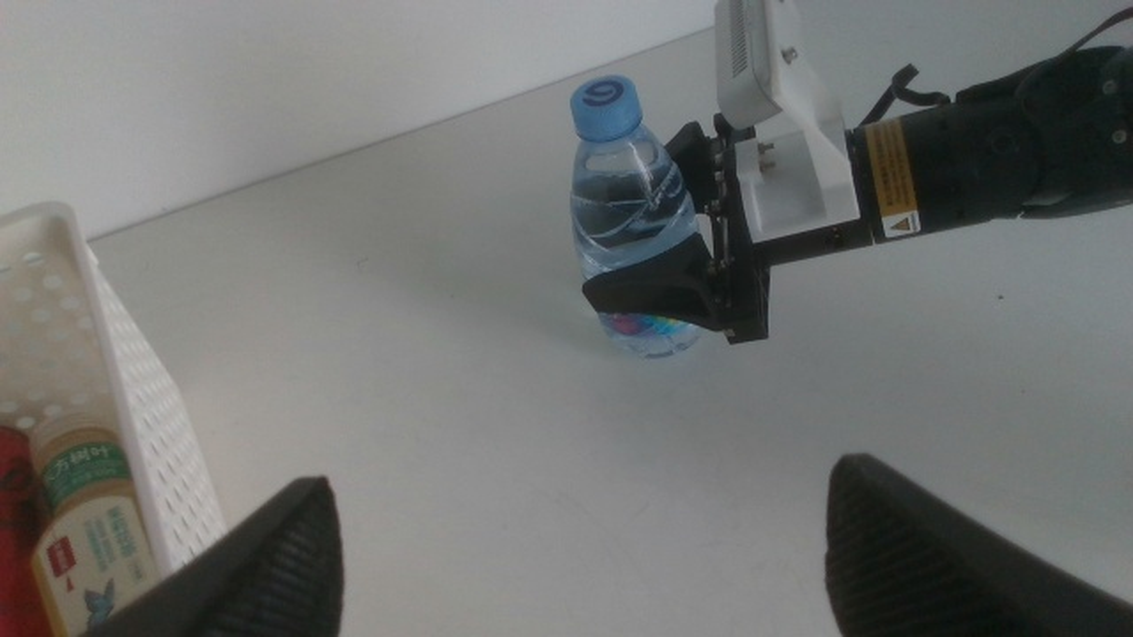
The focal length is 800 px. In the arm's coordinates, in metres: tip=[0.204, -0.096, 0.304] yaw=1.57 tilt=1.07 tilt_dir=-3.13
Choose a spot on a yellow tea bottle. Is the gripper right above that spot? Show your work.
Yellow tea bottle: pixel (98, 529)
Going straight down, the gripper lands: below the image
Error right in the image: about -0.230 m
Error up in the image: about 0.117 m
Image right, in the arm's axes = (cos(yaw), sin(yaw)) = (cos(1.57), sin(1.57)) = (0.001, 1.000)
Image up, in the arm's axes = (-sin(yaw), cos(yaw)) = (-1.000, 0.001)
Move = error right * image right + error up * image up = -0.230 * (0.001, 1.000) + 0.117 * (-1.000, 0.001) = (-0.117, -0.230) m
Target = tip + move = (0.204, -0.096) + (-0.117, -0.230) = (0.087, -0.326) m
Length of the move = sqrt((-0.117)^2 + (-0.230)^2) = 0.258 m
Lined up (within 0.02 m)? 0.258 >= 0.02, so no
